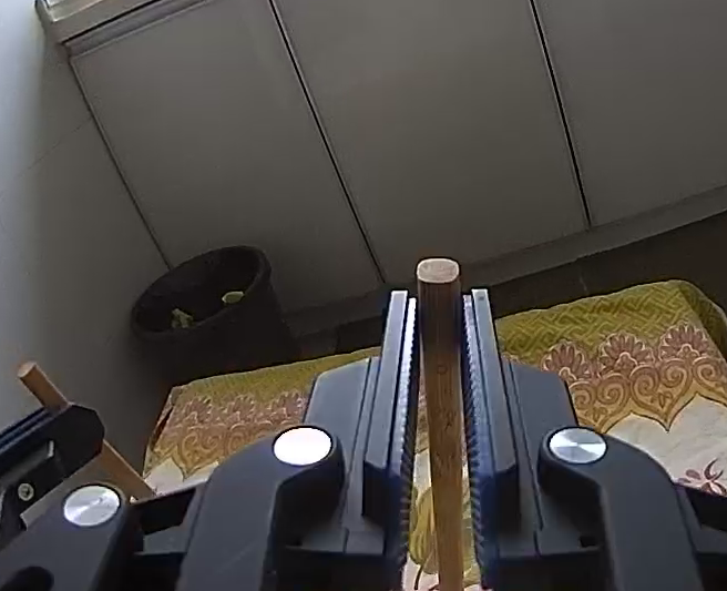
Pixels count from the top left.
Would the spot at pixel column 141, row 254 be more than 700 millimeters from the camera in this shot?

yep

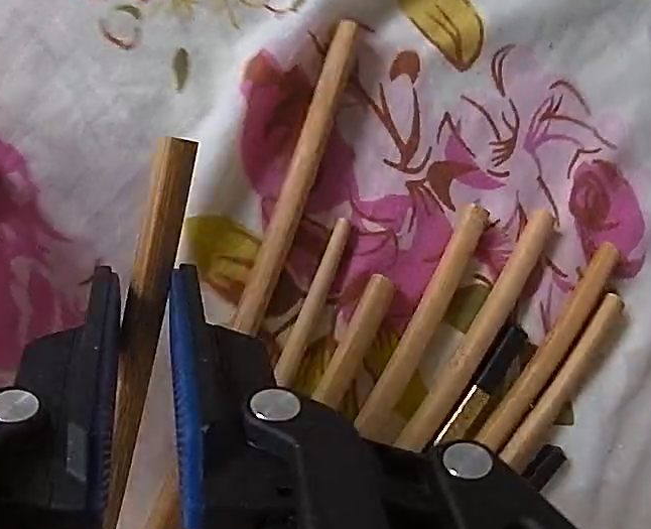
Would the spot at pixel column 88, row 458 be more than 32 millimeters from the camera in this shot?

yep

